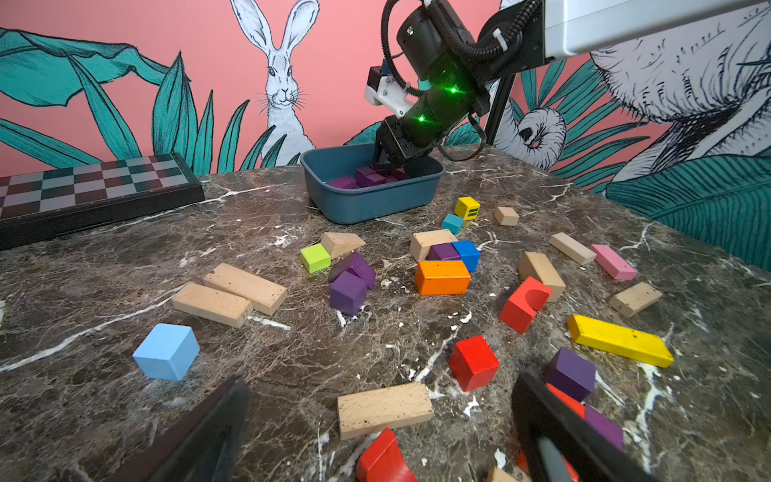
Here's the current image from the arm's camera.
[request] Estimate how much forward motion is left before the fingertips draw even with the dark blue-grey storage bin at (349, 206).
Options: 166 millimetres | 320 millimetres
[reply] 320 millimetres
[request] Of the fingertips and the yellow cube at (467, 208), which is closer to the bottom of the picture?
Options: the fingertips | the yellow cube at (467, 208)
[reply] the fingertips
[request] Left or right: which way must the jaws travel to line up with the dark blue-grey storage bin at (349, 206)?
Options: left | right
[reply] left
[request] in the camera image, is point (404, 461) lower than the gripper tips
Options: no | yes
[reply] yes
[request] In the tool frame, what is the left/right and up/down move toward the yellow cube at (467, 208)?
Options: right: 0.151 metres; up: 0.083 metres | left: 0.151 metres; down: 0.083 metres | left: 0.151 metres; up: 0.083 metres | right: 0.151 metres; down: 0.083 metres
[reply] right: 0.151 metres; down: 0.083 metres
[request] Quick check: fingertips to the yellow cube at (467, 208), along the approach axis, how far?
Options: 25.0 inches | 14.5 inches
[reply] 14.5 inches
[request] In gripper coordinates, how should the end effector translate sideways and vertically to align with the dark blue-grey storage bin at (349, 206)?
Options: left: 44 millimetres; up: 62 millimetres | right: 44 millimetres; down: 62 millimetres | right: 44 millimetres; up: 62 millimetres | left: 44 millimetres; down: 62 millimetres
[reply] left: 44 millimetres; down: 62 millimetres
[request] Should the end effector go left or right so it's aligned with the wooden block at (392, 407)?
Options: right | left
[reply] right
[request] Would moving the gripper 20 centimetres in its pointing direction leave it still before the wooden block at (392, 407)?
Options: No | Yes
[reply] No
